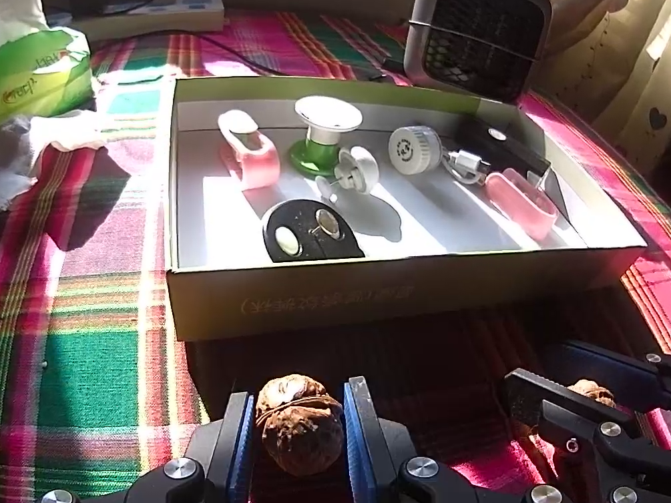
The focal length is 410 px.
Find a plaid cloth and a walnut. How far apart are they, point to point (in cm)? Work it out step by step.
Plaid cloth: at (32, 351), depth: about 12.7 cm
Walnut: at (299, 425), depth: about 9.8 cm
Difference across the image: about 9.8 cm
Depth difference = 12.7 - 9.8 = 2.9 cm
Distance = sqrt(difference across the image^2 + depth difference^2) = sqrt(9.8^2 + 2.9^2) = 10.2 cm
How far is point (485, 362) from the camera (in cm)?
15.2
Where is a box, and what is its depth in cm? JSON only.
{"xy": [399, 298], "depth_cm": 14.4}
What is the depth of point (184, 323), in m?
0.13
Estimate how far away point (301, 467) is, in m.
0.10
